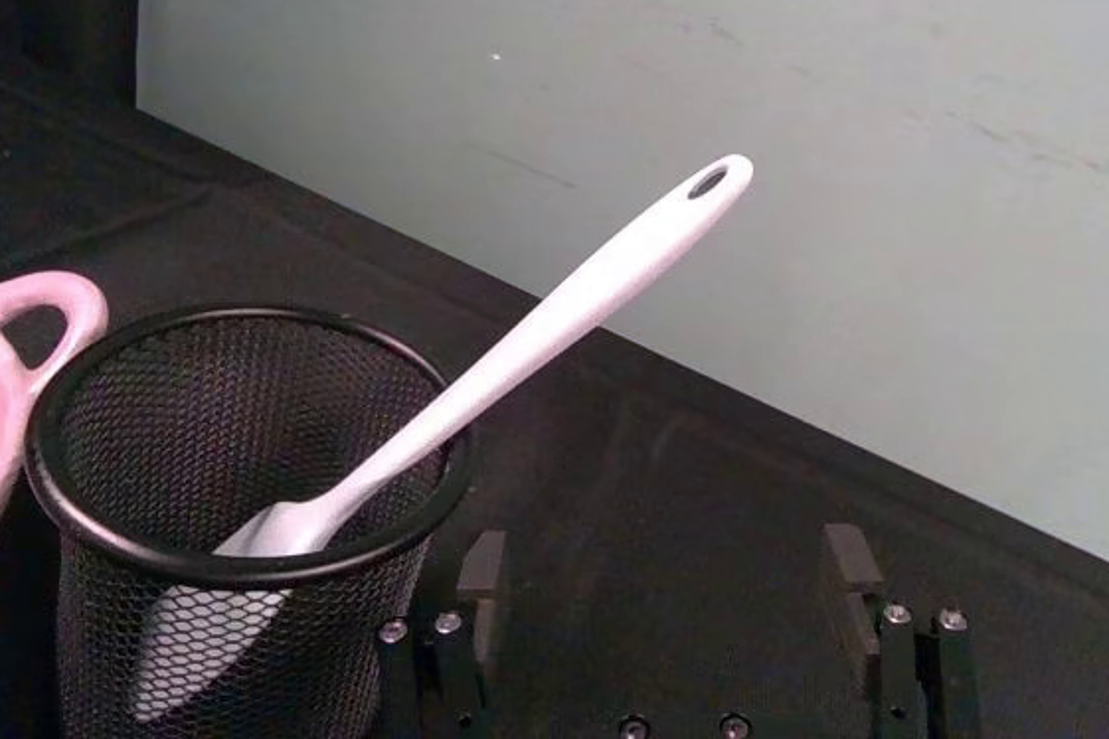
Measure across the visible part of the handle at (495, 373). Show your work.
Real size ≈ 12.5 cm
Edges: (335, 507), (748, 163)
Size in pixels = √((748 − 335)² + (507 − 163)²) = 537 px
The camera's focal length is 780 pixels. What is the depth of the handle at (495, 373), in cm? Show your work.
Depth = focal length × real size ÷ size in pixels = 780 × 12.5 ÷ 537 = 18.2 cm
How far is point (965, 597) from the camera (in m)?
0.340
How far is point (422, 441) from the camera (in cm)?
17.7
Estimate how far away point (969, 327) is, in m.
0.681
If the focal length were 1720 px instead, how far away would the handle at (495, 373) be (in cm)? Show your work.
Depth = focal length × real size ÷ size in pixels = 1720 × 12.5 ÷ 537 = 40.0 cm
